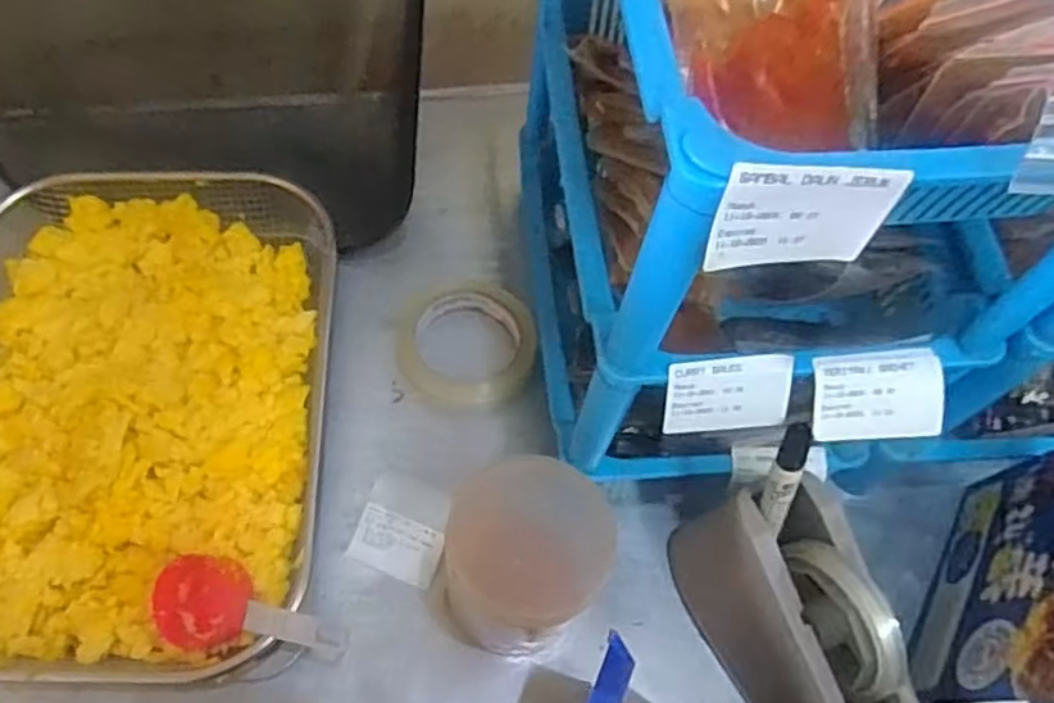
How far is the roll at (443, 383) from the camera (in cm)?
58.4
